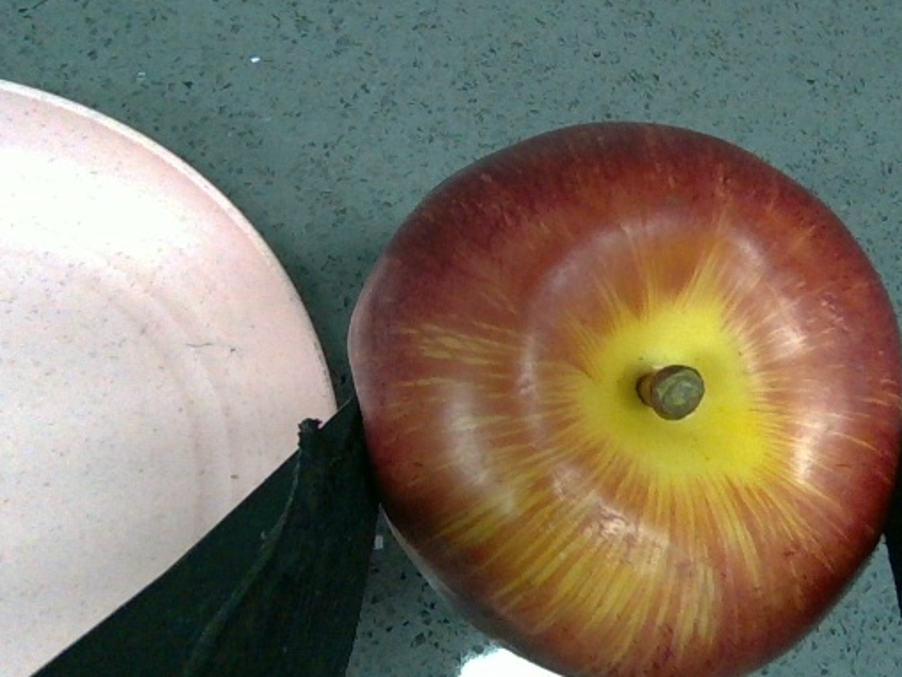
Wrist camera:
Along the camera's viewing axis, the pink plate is 18.5 centimetres out.
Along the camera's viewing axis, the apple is 8.1 centimetres out.
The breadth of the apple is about 7.1 centimetres.
